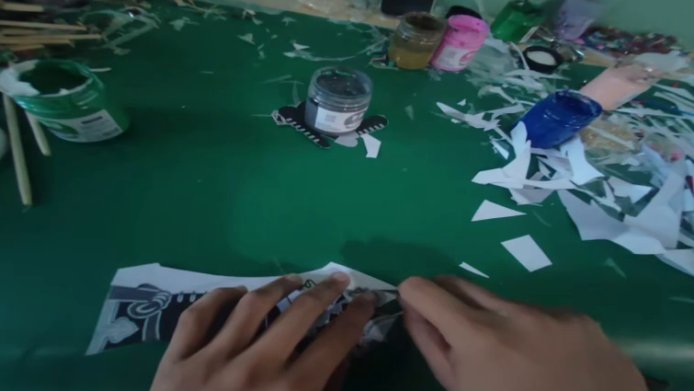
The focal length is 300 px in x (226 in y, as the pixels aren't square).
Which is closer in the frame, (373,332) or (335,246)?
(373,332)

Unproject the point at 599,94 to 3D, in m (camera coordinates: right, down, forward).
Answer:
(0.309, -0.163, 0.396)

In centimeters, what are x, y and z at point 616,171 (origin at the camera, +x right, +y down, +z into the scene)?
(27.7, -3.2, 32.6)

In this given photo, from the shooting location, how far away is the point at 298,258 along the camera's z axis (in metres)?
0.200

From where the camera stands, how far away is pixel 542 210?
0.275 meters

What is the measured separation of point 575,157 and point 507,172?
3.00 inches

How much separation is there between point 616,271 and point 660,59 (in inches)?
19.55

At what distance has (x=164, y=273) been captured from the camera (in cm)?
17.5

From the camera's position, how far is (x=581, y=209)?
28.3 centimetres

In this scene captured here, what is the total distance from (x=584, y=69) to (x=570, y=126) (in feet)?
0.825

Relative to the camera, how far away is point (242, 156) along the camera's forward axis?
23.9 cm

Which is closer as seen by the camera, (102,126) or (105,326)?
(105,326)

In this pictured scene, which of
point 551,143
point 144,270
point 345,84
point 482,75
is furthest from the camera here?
point 482,75

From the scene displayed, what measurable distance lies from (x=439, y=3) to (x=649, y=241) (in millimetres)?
523

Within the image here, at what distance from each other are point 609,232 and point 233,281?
30.4cm

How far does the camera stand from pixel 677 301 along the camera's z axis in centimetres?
24.1

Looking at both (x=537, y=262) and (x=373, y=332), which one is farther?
(x=537, y=262)

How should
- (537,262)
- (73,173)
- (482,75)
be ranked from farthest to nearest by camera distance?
(482,75), (537,262), (73,173)

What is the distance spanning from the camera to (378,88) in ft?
1.120

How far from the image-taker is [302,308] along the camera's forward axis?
0.148m

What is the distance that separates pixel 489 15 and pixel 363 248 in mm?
528

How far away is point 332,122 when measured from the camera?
259mm

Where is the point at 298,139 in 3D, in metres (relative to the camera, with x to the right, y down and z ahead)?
(-0.045, -0.065, 0.268)
